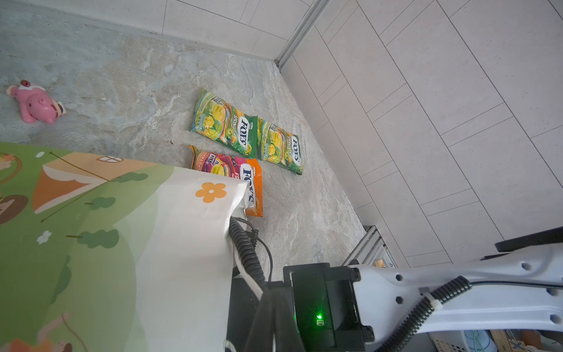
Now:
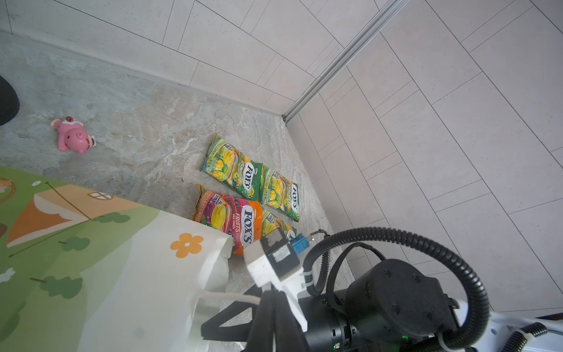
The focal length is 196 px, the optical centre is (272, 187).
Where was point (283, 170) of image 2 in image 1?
[280, 122]
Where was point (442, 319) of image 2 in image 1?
moved
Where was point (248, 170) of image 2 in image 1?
[242, 125]
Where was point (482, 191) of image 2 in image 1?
[503, 116]
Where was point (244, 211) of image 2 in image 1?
[243, 170]
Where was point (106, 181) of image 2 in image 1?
[87, 151]
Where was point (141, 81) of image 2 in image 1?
[103, 31]
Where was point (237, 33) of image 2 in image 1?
out of view
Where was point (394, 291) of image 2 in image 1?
moved
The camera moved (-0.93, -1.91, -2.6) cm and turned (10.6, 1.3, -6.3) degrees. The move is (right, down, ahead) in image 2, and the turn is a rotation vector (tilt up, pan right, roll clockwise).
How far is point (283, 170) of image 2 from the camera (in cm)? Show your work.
Same point in image 1: (280, 122)
Lens distortion: small
Without the rotation = (280, 122) rotated by (-10.6, -1.3, 6.3) degrees = (280, 161)
Disparity in y = 161 − 170 = -9 px, too small to triangulate
Depth ≈ 71.1 cm
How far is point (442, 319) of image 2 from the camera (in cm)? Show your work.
Same point in image 1: it moved, so can't triangulate
Depth ≈ 17.9 cm
